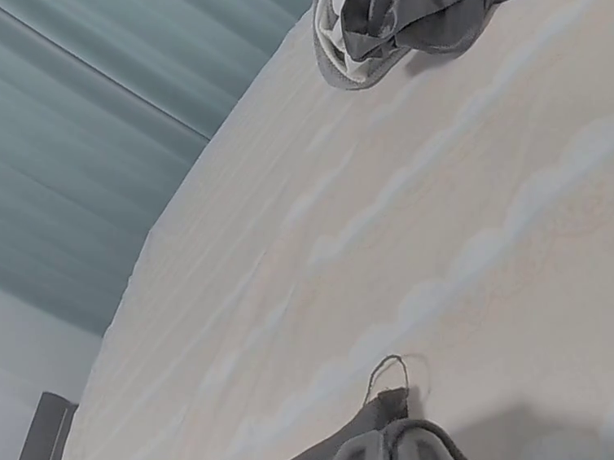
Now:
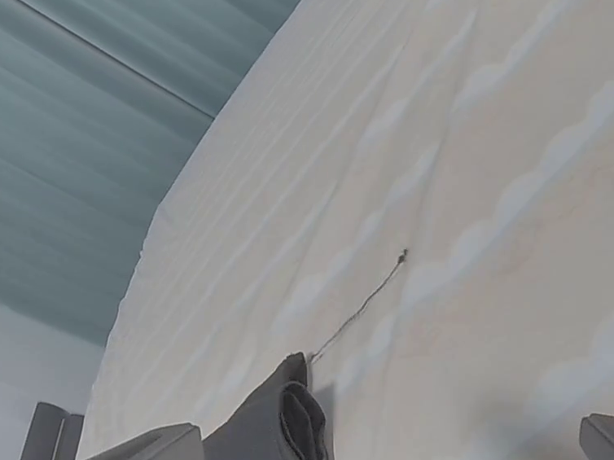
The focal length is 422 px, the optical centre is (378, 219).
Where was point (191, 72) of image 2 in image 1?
[186, 90]
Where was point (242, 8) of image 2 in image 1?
[235, 30]
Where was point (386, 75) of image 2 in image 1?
[242, 292]
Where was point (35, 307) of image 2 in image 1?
[42, 300]
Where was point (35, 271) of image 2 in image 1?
[42, 268]
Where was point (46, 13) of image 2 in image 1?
[42, 30]
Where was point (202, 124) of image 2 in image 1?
[198, 143]
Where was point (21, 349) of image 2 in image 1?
[28, 340]
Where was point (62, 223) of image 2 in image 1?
[66, 227]
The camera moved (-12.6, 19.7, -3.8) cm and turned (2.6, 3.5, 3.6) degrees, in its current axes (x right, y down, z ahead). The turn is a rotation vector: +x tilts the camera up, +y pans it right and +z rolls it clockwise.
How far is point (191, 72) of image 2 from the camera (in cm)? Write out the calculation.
In image 1: (186, 90)
Lens distortion: too large to triangulate
Depth ≈ 148.3 cm
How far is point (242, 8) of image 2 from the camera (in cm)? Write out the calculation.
In image 1: (235, 30)
Lens distortion: too large to triangulate
Depth ≈ 138.8 cm
